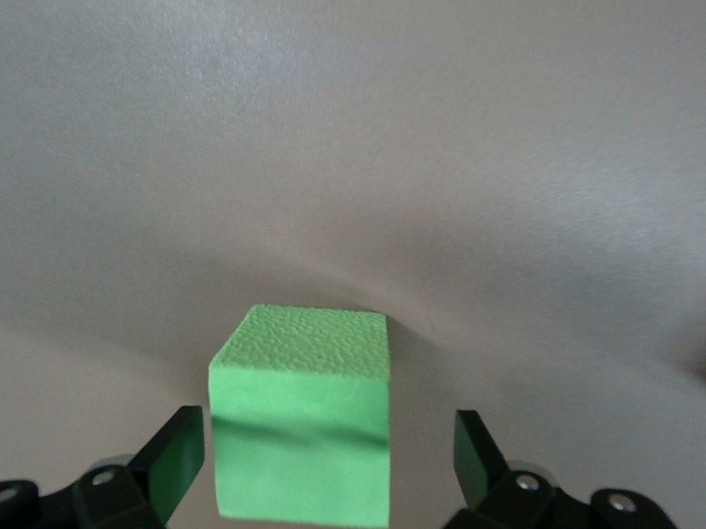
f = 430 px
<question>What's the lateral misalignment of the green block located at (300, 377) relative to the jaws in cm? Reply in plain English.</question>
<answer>The side offset from the fingertips to the green block works out to 0.7 centimeters to the left.</answer>
